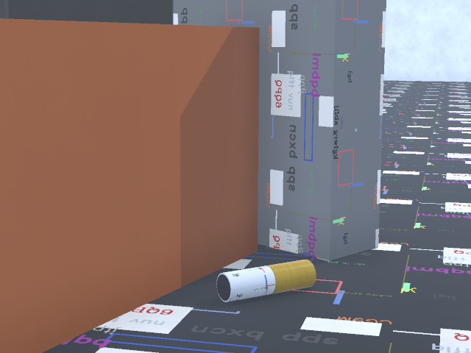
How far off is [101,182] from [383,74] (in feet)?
0.872

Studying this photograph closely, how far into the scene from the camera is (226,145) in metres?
0.595

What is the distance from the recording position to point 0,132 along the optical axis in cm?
40.0

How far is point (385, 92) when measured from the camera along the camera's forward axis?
2703 millimetres

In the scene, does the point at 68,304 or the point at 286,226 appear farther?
the point at 286,226

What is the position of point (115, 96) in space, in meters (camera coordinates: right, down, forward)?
(-0.067, -0.045, 0.477)

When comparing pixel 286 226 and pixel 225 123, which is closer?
pixel 225 123

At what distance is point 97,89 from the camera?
462 millimetres

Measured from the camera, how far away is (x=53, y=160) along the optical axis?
1.425ft

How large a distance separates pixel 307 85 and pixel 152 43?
0.503 feet

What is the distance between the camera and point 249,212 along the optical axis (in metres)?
0.634

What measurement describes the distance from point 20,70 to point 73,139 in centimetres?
5.4

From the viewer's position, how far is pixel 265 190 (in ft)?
2.165

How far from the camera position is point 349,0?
60.3 cm

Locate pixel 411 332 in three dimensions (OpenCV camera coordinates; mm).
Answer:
(98, 87, 472)

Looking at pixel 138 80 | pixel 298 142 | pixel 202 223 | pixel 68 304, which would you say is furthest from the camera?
pixel 298 142

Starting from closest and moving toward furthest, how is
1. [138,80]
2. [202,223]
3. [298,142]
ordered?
[138,80] → [202,223] → [298,142]

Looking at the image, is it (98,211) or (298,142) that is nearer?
(98,211)

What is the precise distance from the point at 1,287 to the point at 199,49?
0.217 metres

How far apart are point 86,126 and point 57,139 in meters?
0.024

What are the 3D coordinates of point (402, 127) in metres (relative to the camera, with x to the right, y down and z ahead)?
(0.316, -0.092, 1.596)

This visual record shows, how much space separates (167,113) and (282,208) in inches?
6.30

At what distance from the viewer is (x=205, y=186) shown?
1.883ft
